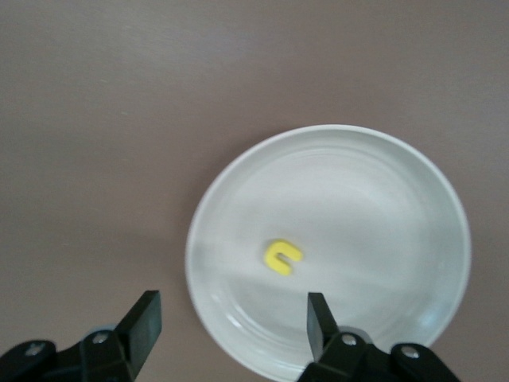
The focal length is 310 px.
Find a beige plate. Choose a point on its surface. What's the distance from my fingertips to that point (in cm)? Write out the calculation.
Where the fingertips would meet: at (236, 304), depth ≈ 16.4 cm
Beige plate: at (397, 200), depth ≈ 22.4 cm
Forward = object depth - fingertip depth = 22.4 - 16.4 = 6.0 cm
Right of the fingertips ≈ 11.4 cm
Down from the fingertips ≈ -5.4 cm
Total distance = sqrt(forward^2 + right^2 + down^2) = sqrt(6.0^2 + 11.4^2 + (-5.4)^2) = 14.0 cm
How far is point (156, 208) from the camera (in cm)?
23.7
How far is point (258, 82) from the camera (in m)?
0.218
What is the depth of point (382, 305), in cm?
24.3
